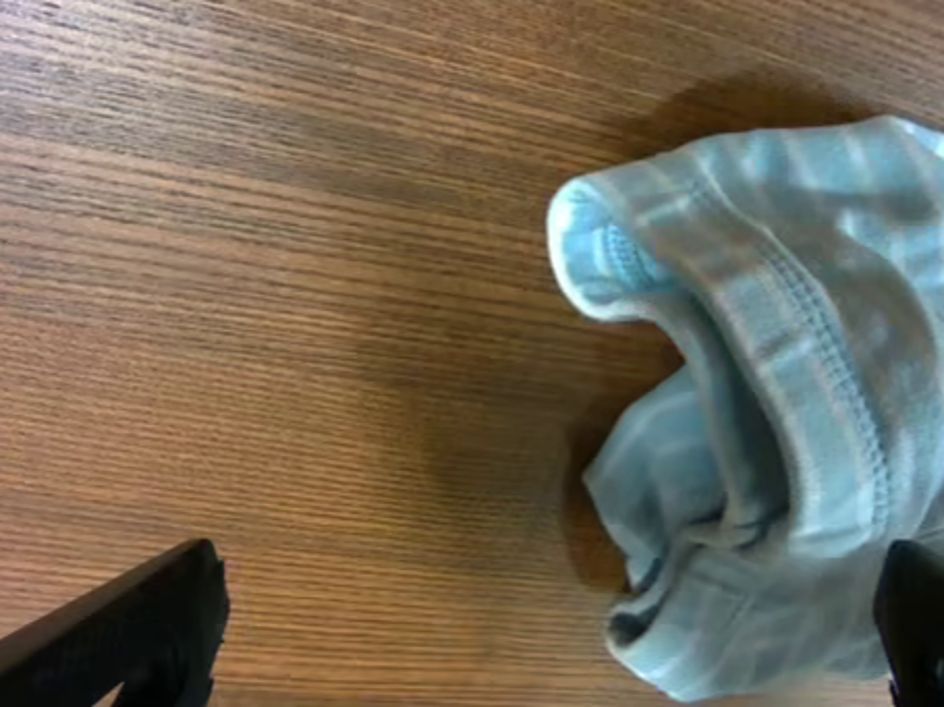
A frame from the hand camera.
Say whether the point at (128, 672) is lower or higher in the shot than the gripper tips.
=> lower
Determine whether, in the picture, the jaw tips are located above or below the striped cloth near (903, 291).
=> below
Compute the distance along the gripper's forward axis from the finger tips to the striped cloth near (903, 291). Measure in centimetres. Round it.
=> 4
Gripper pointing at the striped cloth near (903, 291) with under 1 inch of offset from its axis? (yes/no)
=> no
